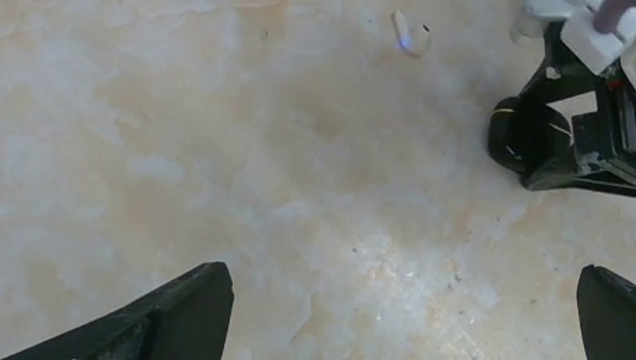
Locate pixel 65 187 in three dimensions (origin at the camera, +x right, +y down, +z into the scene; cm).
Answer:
(-11.6, 0.4, 30.0)

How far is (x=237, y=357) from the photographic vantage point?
0.29 metres

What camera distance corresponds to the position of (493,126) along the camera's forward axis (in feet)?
1.15

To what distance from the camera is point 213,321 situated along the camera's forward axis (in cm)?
14.0

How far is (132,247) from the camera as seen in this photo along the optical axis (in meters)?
0.30

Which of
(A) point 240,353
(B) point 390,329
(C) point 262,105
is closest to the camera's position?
(A) point 240,353

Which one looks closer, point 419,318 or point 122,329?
point 122,329

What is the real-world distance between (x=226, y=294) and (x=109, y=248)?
163mm

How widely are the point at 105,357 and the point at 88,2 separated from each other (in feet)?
0.91

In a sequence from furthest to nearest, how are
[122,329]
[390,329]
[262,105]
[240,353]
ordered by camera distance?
[262,105]
[390,329]
[240,353]
[122,329]

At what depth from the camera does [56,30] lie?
1.054 ft

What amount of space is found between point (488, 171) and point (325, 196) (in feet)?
0.34

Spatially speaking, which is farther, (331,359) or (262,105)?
(262,105)

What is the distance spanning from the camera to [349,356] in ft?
1.00

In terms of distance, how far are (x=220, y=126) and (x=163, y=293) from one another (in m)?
0.21

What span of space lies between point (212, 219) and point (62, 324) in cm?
8.0

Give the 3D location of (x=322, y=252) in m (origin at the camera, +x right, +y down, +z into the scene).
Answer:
(0.003, 0.038, 0.319)

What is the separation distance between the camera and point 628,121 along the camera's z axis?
0.24m

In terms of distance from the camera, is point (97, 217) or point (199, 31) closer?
point (97, 217)

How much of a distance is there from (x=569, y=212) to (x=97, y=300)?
27.0 centimetres

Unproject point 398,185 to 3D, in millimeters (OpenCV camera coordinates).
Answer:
(46, 3, 340)

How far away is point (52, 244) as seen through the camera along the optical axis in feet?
0.95

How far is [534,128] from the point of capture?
0.35 metres
